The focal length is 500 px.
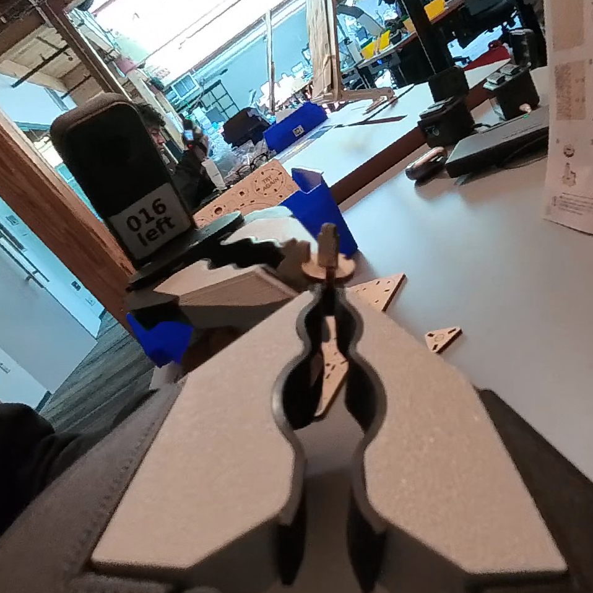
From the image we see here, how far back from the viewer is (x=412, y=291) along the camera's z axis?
1.449ft

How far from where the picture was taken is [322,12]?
127.8 cm

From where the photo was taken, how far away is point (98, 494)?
0.241 ft

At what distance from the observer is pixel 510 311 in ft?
1.083

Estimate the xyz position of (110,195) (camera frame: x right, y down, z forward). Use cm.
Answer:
(-9.6, -5.0, 27.6)

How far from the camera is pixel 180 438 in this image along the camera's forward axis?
0.083 m

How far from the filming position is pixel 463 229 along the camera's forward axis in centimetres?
48.7

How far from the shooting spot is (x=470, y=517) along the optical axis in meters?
0.067

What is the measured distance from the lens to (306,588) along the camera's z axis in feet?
0.800

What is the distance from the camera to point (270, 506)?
0.070 metres
